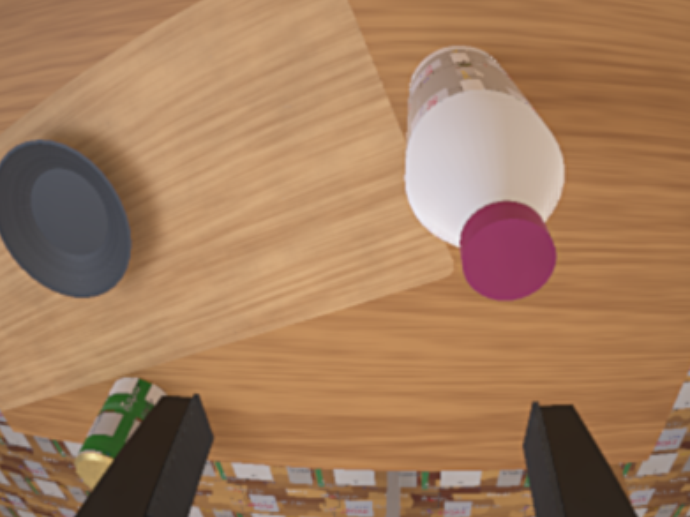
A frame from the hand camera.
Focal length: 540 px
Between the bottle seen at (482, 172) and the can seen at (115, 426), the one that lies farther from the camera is the can.
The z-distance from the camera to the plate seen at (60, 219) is 42.7 cm.
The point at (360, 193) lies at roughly 39.0 cm from the camera.
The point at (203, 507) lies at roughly 210.1 cm from the camera.
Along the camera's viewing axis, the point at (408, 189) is 22.1 cm out.
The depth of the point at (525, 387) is 47.3 cm.
